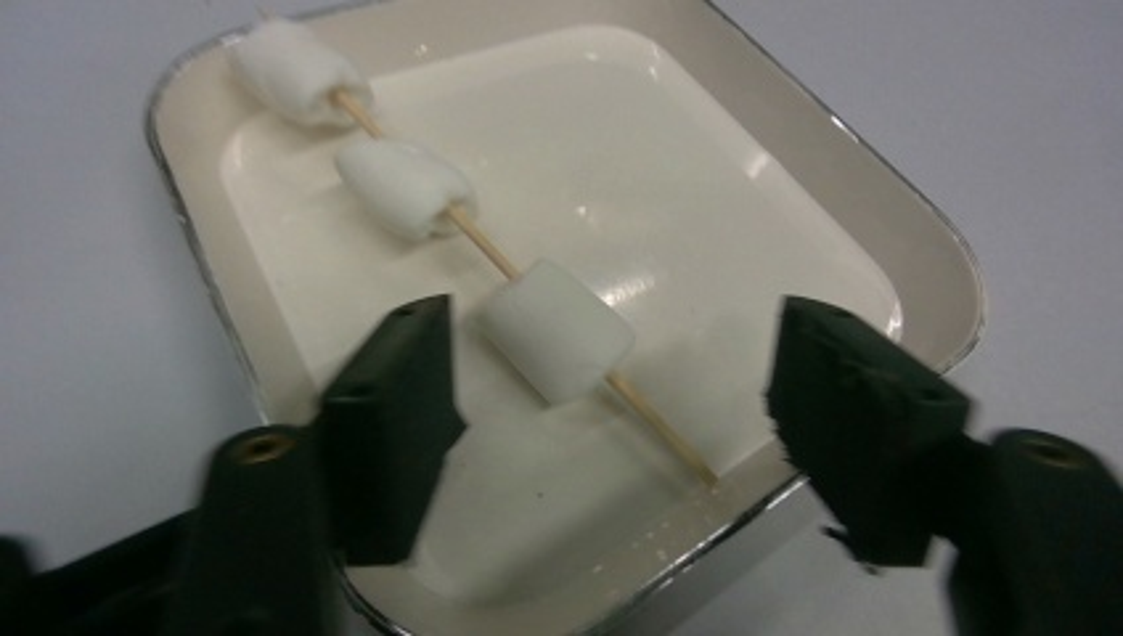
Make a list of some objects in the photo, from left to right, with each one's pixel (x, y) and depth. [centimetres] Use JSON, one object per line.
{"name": "white marshmallow", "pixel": [282, 64], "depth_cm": 13.2}
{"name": "wooden skewer", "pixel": [342, 99], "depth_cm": 13.4}
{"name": "white marshmallow", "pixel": [406, 186], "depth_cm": 12.2}
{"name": "white marshmallow", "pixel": [552, 327], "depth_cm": 11.3}
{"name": "white metal tray", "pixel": [655, 152], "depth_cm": 16.0}

